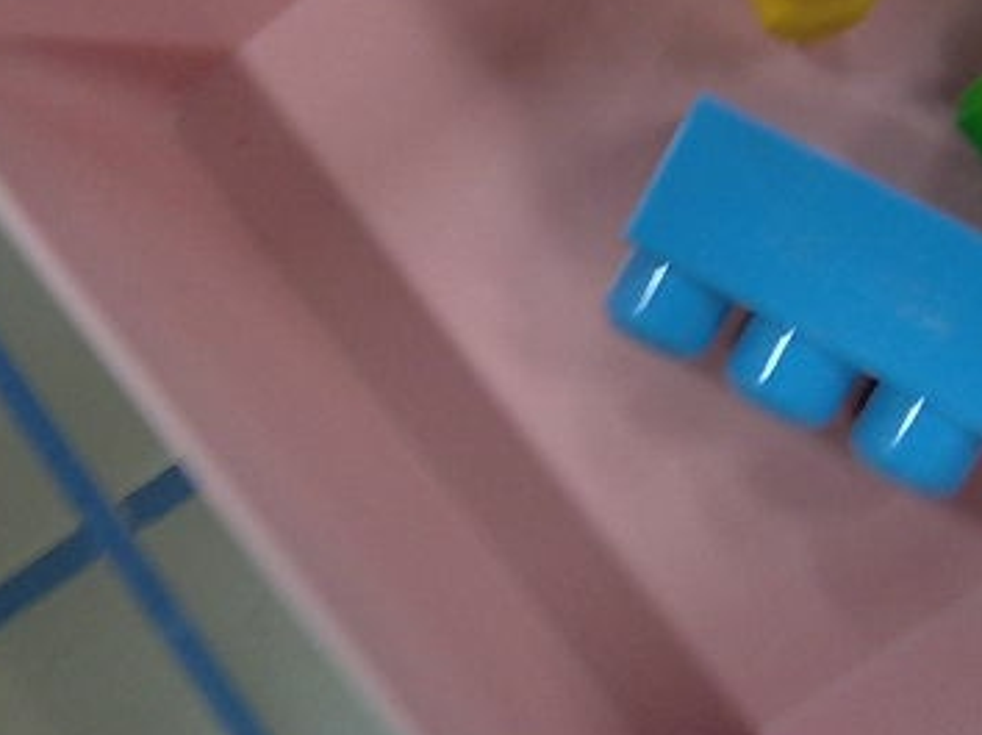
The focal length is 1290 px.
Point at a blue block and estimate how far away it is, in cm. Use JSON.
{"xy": [858, 281], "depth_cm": 28.3}
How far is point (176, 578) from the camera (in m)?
0.345
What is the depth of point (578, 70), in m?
0.323
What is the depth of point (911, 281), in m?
0.281
